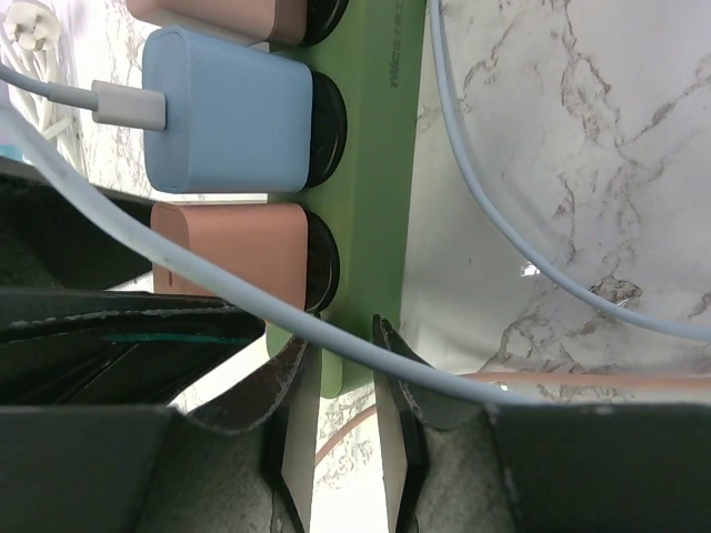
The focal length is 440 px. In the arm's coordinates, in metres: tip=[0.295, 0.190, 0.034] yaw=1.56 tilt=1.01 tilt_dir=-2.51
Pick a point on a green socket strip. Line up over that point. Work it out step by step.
Green socket strip: at (371, 54)
Spot straight below the gripper: (348, 328)
Gap right in the image ~ 0.013 m
Gap up in the image ~ 0.085 m
Image right, in the arm's axes = (cos(yaw), sin(yaw)) = (cos(1.56), sin(1.56)) = (0.011, 1.000)
Image up, in the arm's axes = (-sin(yaw), cos(yaw)) = (-1.000, 0.011)
Move = gap right * image right + gap up * image up = 0.013 * (0.011, 1.000) + 0.085 * (-1.000, 0.011) = (-0.085, 0.014) m
Target = tip + move = (0.295, 0.190) + (-0.085, 0.014) = (0.210, 0.204) m
Length of the move = sqrt((-0.085)**2 + 0.014**2) = 0.086 m
Already lined up (within 0.02 m)? 0.086 >= 0.02, so no
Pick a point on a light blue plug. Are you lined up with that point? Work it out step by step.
Light blue plug: at (236, 136)
Spot straight below the gripper: (348, 328)
Gap right in the image ~ -0.004 m
Gap up in the image ~ 0.060 m
Image right, in the arm's axes = (cos(yaw), sin(yaw)) = (cos(1.56), sin(1.56)) = (0.011, 1.000)
Image up, in the arm's axes = (-sin(yaw), cos(yaw)) = (-1.000, 0.011)
Move = gap right * image right + gap up * image up = -0.004 * (0.011, 1.000) + 0.060 * (-1.000, 0.011) = (-0.060, -0.003) m
Target = tip + move = (0.295, 0.190) + (-0.060, -0.003) = (0.235, 0.187) m
Length of the move = sqrt((-0.060)**2 + (-0.003)**2) = 0.060 m
Lined up (within 0.02 m)? 0.060 >= 0.02, so no
